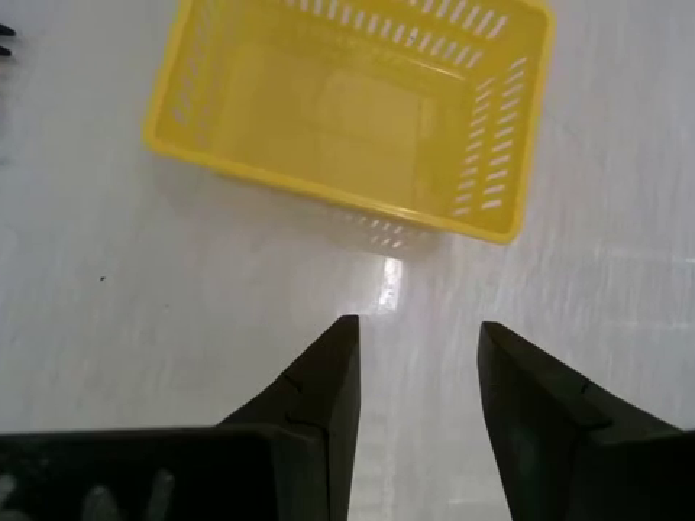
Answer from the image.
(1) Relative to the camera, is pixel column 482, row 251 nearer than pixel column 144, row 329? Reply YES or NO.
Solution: NO
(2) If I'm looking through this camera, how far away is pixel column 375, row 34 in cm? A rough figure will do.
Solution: 25 cm
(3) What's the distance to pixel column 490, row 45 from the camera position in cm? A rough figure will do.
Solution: 24 cm
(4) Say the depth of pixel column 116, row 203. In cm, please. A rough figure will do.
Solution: 23 cm
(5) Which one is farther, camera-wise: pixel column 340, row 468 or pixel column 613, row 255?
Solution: pixel column 613, row 255
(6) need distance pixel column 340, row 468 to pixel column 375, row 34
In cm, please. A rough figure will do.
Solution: 23 cm
